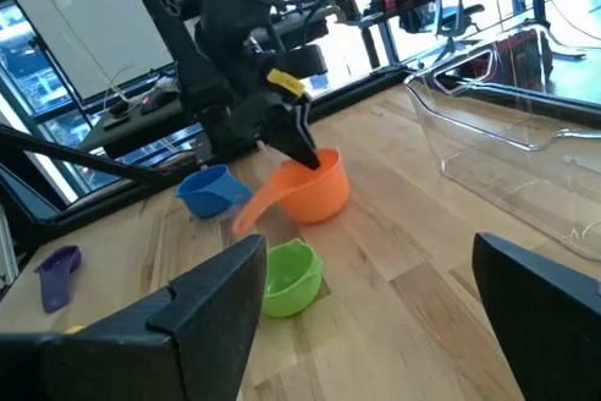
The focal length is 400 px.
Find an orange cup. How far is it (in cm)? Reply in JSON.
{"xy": [310, 192], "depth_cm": 41.8}
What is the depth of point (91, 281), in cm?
50.4
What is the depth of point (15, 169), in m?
0.727
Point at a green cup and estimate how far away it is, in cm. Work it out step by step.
Position in the image: (295, 265)
Endpoints: (290, 314), (297, 239)
Span in the image = √((297 - 290)² + (314 - 239)²) = 75 px
Physical span ≈ 6.8 cm
Distance from the camera = focal length × physical span / span in the image = 400 × 6.8 / 75 = 36.3 cm
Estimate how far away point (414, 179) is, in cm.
45.4
